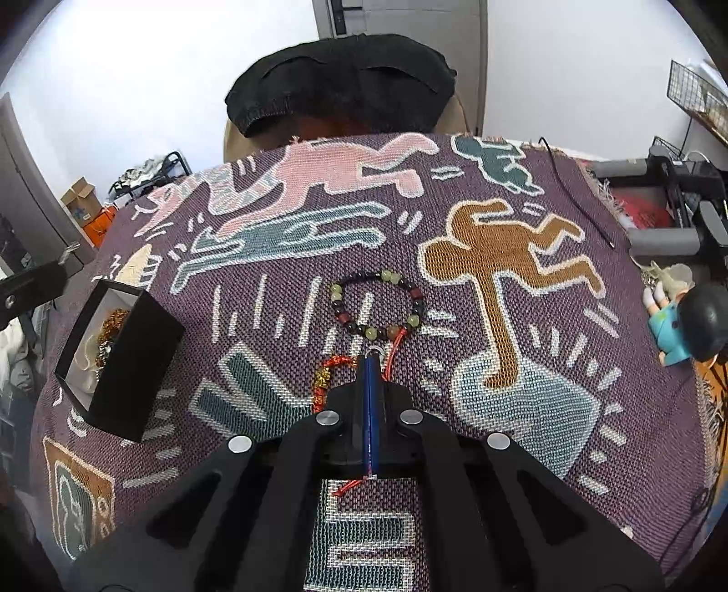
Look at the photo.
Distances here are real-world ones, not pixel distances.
Can you measure point 453,66 to point 310,237? A rough figure will do. Write numbers in words. One hundred fifty-nine centimetres.
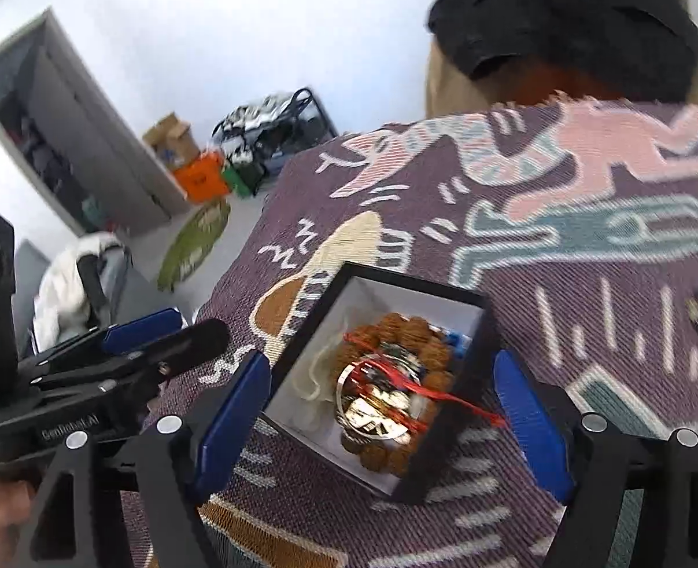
Can you measure point 159,40 to point 356,103? A rough figure will do. Write numbers in words. One hundred thirty-five centimetres.
